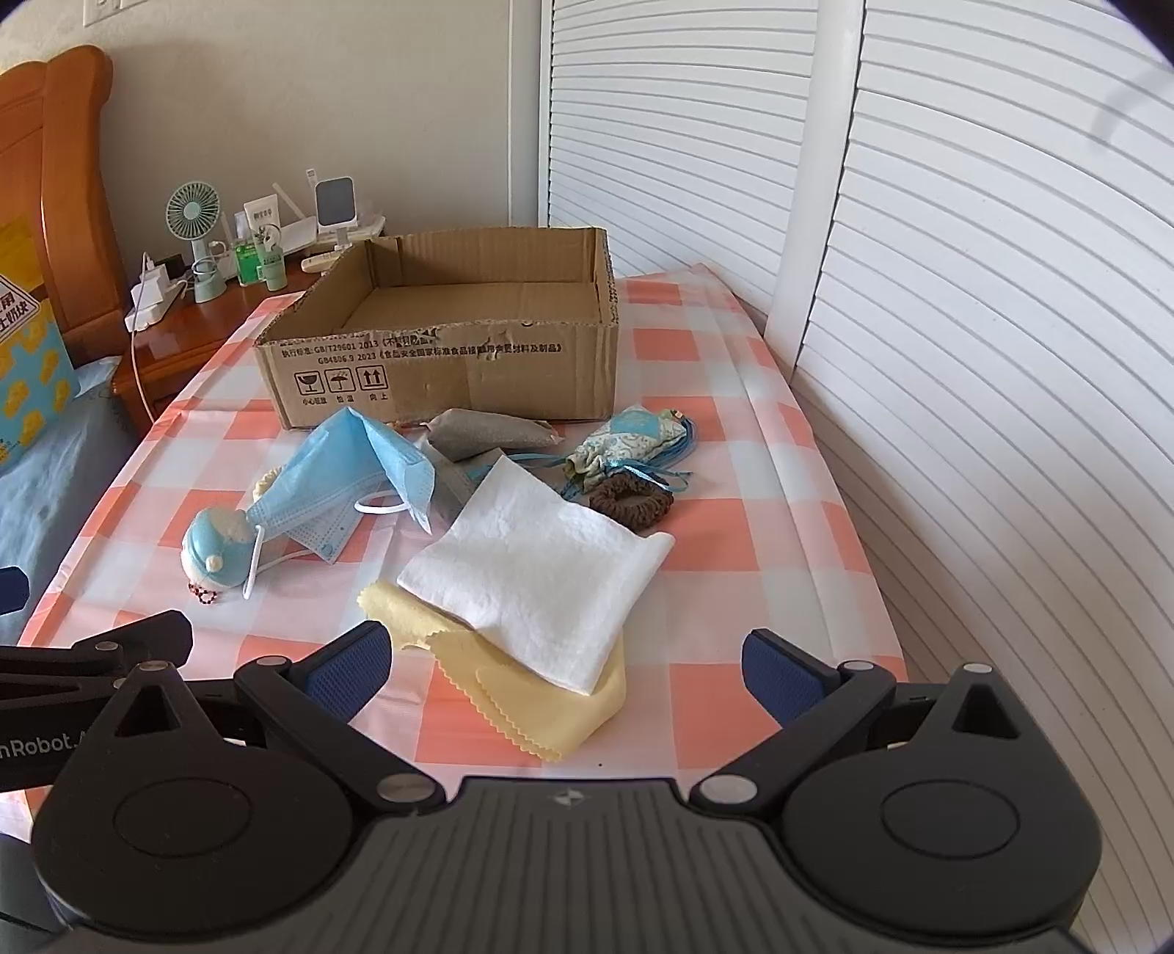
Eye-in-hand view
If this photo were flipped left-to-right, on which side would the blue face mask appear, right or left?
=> right
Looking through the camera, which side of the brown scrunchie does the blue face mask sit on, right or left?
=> left
